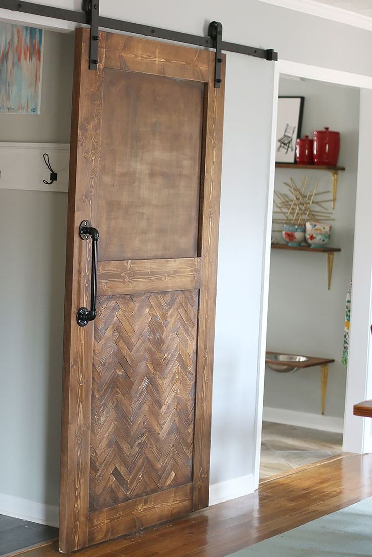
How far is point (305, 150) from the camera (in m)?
5.88
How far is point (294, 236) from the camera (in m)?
5.93
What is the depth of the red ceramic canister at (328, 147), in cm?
575.4
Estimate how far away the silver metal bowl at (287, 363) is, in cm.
589.5
